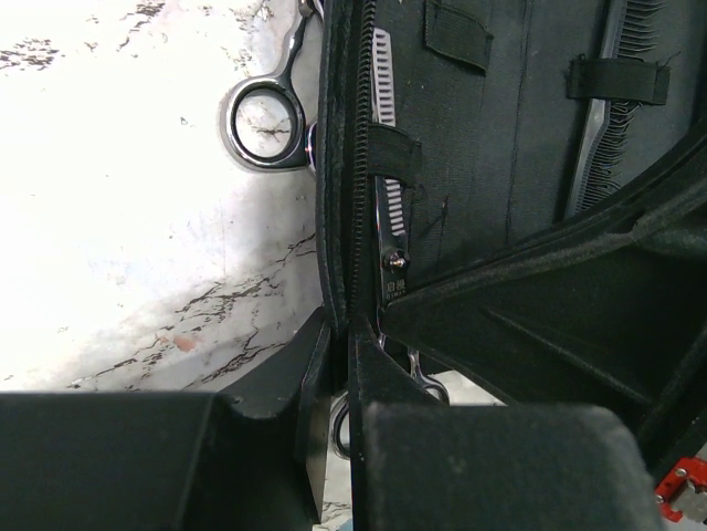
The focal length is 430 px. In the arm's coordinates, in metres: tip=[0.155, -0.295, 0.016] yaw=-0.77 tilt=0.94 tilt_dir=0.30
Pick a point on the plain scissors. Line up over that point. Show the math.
Plain scissors: at (298, 154)
Where the gripper would land: (329, 322)
Gap right in the image ≈ -0.013 m
Gap up in the image ≈ 0.057 m
Image right, in the arm's axes = (cos(yaw), sin(yaw)) = (cos(-0.77), sin(-0.77)) = (0.718, -0.696)
Image up, in the arm's axes = (-sin(yaw), cos(yaw)) = (0.696, 0.718)
Move = gap right × image right + gap up × image up = -0.013 × (0.718, -0.696) + 0.057 × (0.696, 0.718) = (0.030, 0.050) m
Goal = tip + move = (0.155, -0.295) + (0.030, 0.050) = (0.185, -0.245) m
Distance to move = √(0.030² + 0.050²) = 0.058 m
Lined up to begin with (within 0.02 m)? 0.058 ≥ 0.02, so no
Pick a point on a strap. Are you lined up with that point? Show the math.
Strap: at (626, 80)
Where the gripper would land: (329, 322)
Gap right in the image ≈ 0.148 m
Gap up in the image ≈ 0.105 m
Image right, in the arm's axes = (cos(yaw), sin(yaw)) = (cos(-0.77), sin(-0.77)) = (0.718, -0.696)
Image up, in the arm's axes = (-sin(yaw), cos(yaw)) = (0.696, 0.718)
Move = gap right × image right + gap up × image up = 0.148 × (0.718, -0.696) + 0.105 × (0.696, 0.718) = (0.179, -0.028) m
Goal = tip + move = (0.155, -0.295) + (0.179, -0.028) = (0.334, -0.323) m
Distance to move = √(0.179² + (-0.028)²) = 0.181 m
Lined up (within 0.02 m)? 0.181 ≥ 0.02, so no
